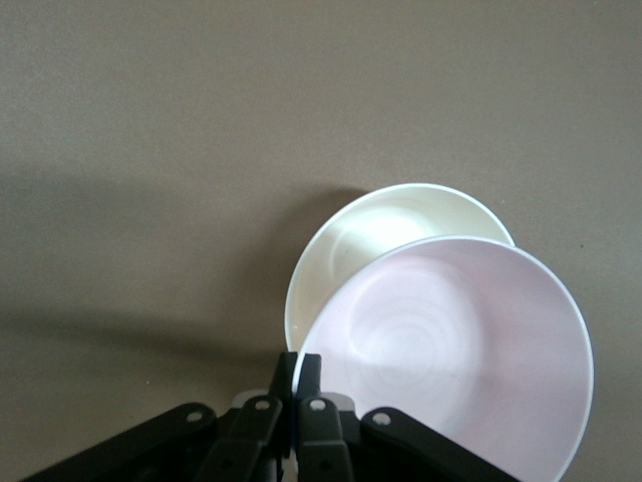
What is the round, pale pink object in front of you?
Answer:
It looks like an empty pale pink bowl.
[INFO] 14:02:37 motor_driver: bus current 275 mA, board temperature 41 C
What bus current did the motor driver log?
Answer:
275 mA
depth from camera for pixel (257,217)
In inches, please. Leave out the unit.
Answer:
7.8
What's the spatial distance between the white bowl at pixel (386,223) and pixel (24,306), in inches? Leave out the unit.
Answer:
7.1
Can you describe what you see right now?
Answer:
I see my black gripper at the rim of a pale pink bowl, which overlaps a cream-coloured bowl on a plain brownish-grey surface.
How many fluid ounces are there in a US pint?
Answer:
16 fluid ounces
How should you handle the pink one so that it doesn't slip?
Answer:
I should pinch its rim firmly but gently and lift it slowly, keeping it level.
